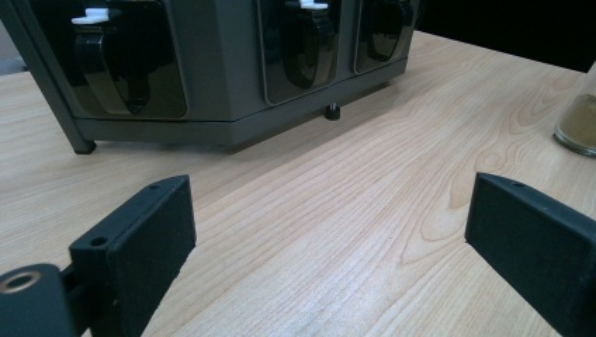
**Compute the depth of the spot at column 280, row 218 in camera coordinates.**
That's 21.4 cm.

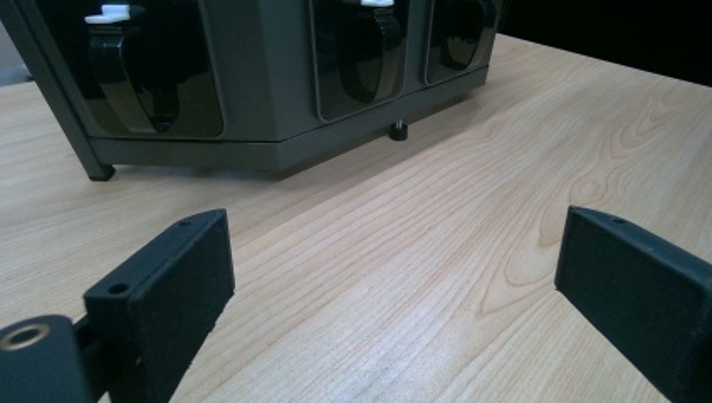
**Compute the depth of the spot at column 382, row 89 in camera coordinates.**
That's 25.3 cm.

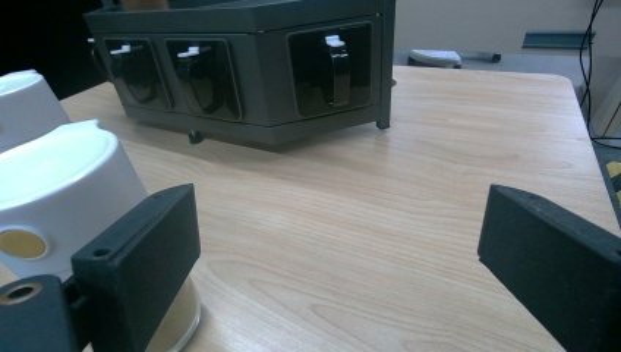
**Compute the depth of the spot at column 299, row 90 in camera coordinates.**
That's 31.2 cm.

